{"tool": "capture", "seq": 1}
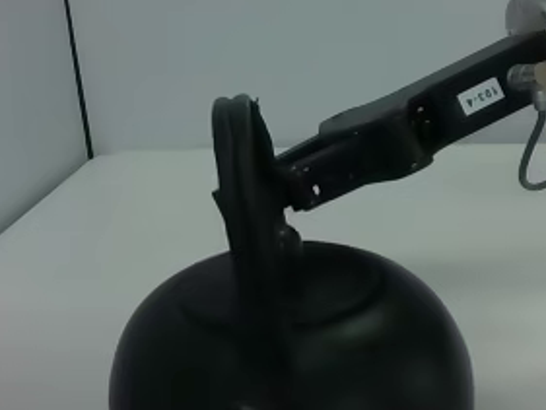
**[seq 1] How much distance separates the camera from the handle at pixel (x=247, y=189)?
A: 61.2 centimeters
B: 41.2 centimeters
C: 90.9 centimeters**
B

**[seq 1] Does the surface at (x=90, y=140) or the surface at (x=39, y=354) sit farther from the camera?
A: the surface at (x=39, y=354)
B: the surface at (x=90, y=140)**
B

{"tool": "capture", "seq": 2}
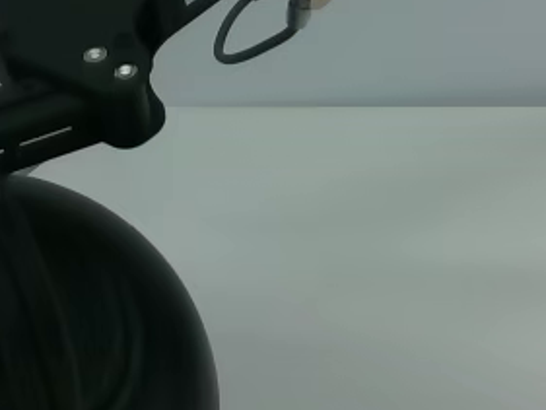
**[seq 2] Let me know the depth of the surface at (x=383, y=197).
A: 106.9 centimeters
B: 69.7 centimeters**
B

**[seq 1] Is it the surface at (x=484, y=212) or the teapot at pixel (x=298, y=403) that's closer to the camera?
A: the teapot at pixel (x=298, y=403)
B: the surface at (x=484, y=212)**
A

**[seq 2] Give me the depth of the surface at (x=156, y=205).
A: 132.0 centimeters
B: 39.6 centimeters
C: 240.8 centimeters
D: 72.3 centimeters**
D

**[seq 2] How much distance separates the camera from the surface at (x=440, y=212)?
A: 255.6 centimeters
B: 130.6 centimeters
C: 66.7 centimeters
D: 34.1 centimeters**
C

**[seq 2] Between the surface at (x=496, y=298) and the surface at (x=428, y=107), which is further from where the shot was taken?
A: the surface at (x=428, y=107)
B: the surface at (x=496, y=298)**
A

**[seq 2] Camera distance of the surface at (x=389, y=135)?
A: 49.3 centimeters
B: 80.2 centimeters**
B

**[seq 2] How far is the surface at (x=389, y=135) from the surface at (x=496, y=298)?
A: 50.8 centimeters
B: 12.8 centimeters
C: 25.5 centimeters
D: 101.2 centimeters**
C

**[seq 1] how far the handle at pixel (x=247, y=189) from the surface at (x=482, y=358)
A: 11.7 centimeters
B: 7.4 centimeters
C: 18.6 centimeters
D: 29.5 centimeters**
C

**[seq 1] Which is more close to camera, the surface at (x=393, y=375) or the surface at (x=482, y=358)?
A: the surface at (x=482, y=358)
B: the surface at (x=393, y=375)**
B

